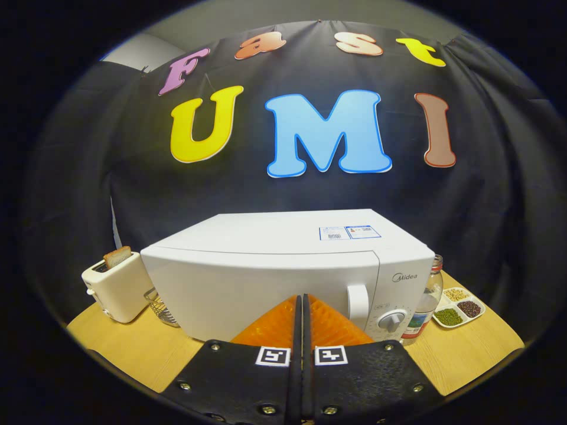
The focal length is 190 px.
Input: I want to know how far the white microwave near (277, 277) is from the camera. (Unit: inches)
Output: 7.2 inches
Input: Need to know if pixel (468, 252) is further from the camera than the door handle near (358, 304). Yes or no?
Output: Yes
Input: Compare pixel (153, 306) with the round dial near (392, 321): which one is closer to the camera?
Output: The round dial near (392, 321)
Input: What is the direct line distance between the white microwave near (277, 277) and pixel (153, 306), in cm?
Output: 38.7 centimeters
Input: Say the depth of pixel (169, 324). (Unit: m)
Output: 0.324 meters
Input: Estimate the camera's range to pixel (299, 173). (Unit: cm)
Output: 53.2 centimeters
